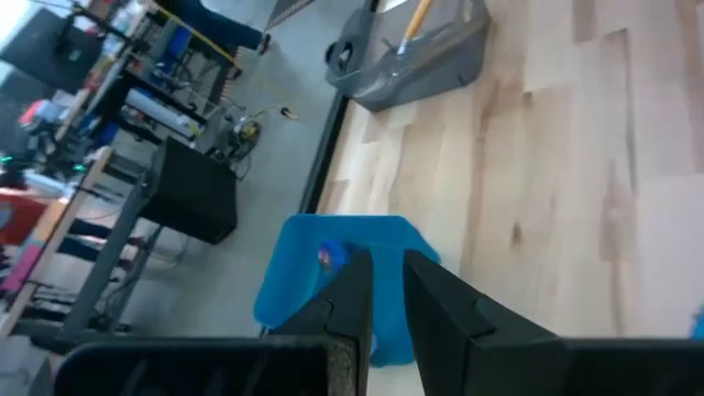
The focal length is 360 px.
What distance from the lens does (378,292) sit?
0.375 m

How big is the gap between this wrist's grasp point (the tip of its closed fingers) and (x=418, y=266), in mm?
20

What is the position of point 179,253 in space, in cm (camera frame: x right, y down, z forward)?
(-141.0, 42.1, 285.2)

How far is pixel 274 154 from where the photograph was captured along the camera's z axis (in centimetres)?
254.7

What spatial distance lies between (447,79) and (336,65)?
16.9 centimetres

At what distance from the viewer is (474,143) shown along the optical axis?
37.5 centimetres

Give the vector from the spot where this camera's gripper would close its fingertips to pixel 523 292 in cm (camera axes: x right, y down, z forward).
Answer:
(12.3, 5.3, 17.2)

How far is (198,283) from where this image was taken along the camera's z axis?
2457 mm

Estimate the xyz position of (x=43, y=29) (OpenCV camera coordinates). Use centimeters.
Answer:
(-216.1, -119.2, 244.8)

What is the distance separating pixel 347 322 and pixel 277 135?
2687mm

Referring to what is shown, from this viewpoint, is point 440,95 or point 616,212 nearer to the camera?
point 616,212

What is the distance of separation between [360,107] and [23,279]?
2.579 m

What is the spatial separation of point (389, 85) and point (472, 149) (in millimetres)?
144

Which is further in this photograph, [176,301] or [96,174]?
[176,301]

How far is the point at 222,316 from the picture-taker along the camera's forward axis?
209.3cm

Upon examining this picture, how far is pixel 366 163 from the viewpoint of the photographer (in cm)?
47.6

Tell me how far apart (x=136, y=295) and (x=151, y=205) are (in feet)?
4.649

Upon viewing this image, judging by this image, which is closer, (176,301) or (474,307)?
(474,307)

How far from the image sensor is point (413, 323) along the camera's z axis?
0.301 feet

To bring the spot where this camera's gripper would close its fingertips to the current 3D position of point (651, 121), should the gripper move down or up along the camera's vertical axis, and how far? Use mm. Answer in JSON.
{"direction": "up", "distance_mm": 81}

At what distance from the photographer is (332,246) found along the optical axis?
0.414 metres

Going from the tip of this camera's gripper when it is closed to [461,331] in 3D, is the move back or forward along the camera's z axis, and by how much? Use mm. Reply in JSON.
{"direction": "back", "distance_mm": 47}

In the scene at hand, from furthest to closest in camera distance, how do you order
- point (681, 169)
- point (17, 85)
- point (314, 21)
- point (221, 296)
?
1. point (17, 85)
2. point (314, 21)
3. point (221, 296)
4. point (681, 169)

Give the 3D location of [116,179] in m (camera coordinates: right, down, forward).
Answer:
(-1.939, -0.173, 2.864)

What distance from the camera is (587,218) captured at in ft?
0.895

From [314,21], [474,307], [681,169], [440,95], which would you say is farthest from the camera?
[314,21]

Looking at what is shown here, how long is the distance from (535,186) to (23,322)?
282.3cm
